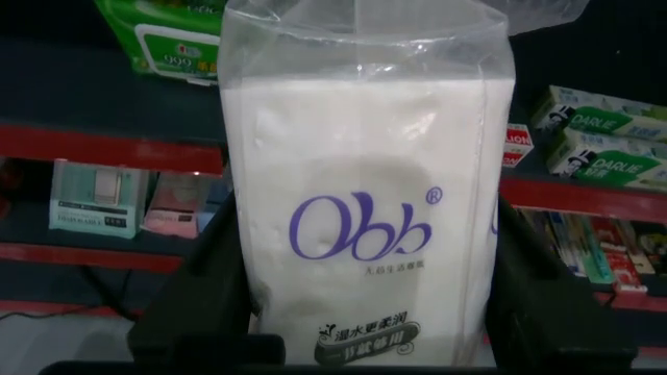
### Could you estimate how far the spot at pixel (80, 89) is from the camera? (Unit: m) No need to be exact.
0.42 m

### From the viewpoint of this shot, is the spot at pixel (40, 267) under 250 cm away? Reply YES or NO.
YES

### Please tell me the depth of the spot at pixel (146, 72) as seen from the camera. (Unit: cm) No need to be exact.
44 cm

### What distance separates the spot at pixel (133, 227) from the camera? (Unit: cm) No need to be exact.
73 cm

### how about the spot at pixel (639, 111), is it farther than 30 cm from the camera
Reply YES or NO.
YES

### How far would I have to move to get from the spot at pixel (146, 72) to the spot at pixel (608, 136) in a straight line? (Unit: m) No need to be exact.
0.58 m

